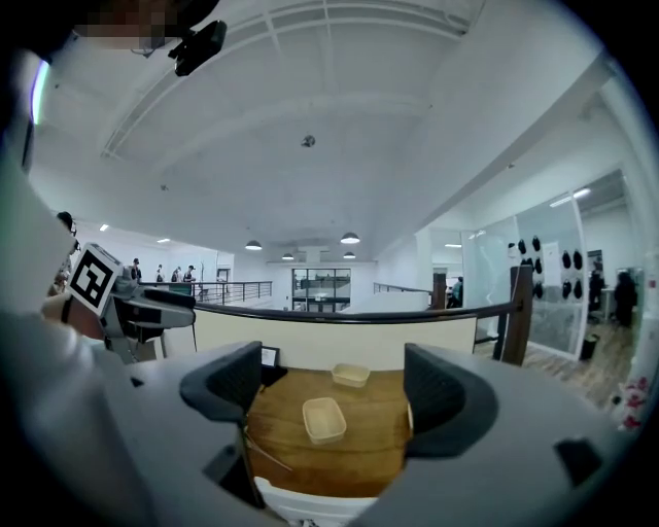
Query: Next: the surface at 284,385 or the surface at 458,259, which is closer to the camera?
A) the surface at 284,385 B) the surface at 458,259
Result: A) the surface at 284,385
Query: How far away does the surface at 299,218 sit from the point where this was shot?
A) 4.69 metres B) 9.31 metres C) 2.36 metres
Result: A) 4.69 metres
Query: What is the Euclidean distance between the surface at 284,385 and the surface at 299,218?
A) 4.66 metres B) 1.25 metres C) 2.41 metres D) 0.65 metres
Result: A) 4.66 metres
